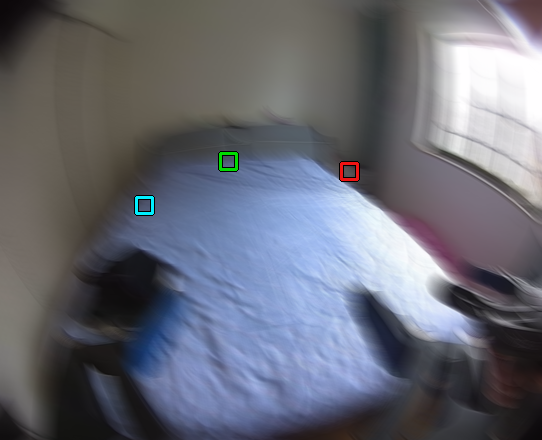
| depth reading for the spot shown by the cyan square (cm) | 124 |
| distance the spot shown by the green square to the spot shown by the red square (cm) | 143 |
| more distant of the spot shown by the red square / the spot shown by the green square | spot shown by the red square |
